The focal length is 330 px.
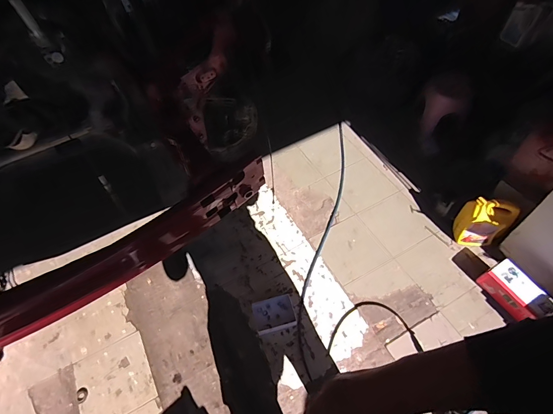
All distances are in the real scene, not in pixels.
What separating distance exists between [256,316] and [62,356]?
86.6 centimetres

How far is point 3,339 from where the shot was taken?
3.970 ft

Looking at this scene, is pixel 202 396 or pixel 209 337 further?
pixel 209 337

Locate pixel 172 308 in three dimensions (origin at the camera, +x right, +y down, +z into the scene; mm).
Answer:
(-490, 479, 1555)

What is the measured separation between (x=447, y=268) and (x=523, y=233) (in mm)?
345

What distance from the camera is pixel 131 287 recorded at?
1.62 m

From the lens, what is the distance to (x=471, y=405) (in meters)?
0.38

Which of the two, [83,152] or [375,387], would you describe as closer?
[375,387]

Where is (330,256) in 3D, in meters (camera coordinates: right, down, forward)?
(0.269, 0.247, 1.656)

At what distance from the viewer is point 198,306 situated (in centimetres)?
155.3

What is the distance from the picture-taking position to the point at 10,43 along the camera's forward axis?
3.456ft

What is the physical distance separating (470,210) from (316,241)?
2.358 feet

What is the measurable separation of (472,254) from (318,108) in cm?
120.4

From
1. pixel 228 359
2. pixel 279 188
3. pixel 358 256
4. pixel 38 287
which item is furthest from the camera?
pixel 279 188

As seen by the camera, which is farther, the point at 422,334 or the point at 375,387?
the point at 422,334

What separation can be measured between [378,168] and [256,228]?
2.647 feet

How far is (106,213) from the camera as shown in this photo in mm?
1588

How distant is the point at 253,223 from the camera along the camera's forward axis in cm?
179.5

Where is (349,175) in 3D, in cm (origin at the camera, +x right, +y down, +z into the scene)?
(43.0, -18.4, 195.6)

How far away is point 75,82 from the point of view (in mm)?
1267

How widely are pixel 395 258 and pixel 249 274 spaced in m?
0.72

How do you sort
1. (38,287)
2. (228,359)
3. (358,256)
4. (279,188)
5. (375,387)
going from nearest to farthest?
(375,387) → (38,287) → (228,359) → (358,256) → (279,188)

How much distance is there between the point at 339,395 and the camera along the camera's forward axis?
1.395ft
